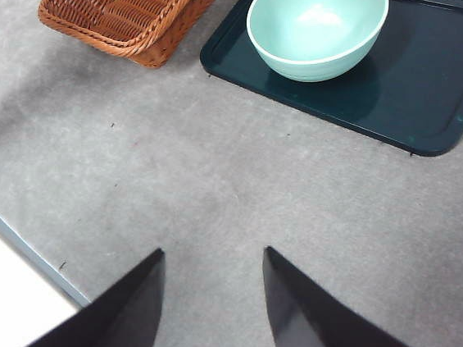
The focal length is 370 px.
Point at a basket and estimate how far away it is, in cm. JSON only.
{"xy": [132, 12], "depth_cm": 48.1}
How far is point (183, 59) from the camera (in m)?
0.428
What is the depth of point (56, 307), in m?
0.339
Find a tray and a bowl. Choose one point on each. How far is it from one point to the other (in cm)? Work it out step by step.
Tray: pixel (402, 89), depth ≈ 32.7 cm
Bowl: pixel (316, 28), depth ≈ 37.6 cm
Difference across the image ≈ 9.6 cm
Depth difference = 37.6 - 32.7 = 4.9 cm
Total distance = √(difference across the image² + depth difference²) = √(9.6² + 4.9²) = 10.8 cm
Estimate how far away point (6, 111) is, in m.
0.481
